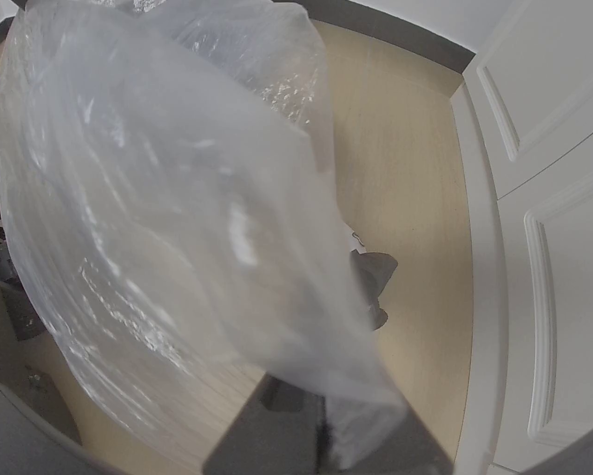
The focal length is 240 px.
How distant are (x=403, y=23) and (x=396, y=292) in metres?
0.771

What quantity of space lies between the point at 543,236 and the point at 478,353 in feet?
0.677

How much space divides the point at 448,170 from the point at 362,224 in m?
0.257

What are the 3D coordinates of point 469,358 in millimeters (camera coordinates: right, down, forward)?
(275, 214, 325)

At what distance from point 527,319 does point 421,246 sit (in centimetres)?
20.0

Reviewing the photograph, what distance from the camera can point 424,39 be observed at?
0.532m

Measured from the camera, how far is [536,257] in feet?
0.748

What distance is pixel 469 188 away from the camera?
0.419 m

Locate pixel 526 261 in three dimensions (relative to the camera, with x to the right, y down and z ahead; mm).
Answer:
(307, 47, 243)

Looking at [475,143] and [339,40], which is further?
[339,40]

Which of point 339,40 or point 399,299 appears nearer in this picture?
point 399,299

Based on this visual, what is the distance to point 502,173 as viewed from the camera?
0.311 m

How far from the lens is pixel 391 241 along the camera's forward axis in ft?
1.229

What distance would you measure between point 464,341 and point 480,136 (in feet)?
1.326

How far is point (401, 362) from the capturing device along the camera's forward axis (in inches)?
12.49

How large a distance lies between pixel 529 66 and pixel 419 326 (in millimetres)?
487

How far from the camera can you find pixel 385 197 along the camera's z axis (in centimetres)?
39.8

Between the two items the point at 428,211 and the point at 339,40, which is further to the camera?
the point at 339,40

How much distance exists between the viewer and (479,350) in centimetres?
30.8

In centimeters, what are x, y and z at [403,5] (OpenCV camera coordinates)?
(30.3, -67.0, 45.7)

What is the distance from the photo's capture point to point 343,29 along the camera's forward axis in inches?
22.76
